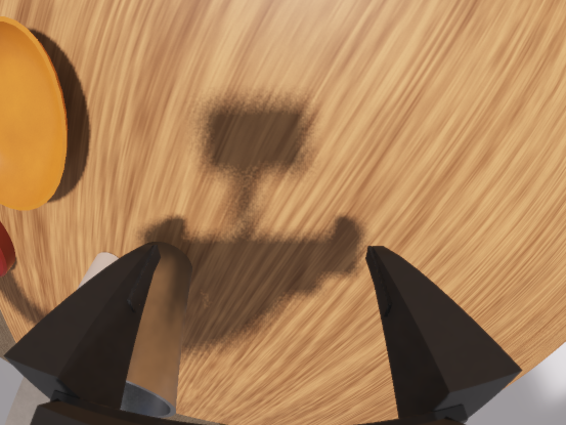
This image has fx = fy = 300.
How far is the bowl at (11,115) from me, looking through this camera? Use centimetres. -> The camera is 13.8cm from the bowl at (11,115).
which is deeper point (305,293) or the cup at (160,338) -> Probably point (305,293).
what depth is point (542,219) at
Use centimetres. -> Roughly 20.0cm.
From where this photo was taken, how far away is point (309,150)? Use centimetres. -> Somewhere near 16.8cm.
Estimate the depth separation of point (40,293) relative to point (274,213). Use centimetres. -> Roughly 5.3cm farther from the camera.
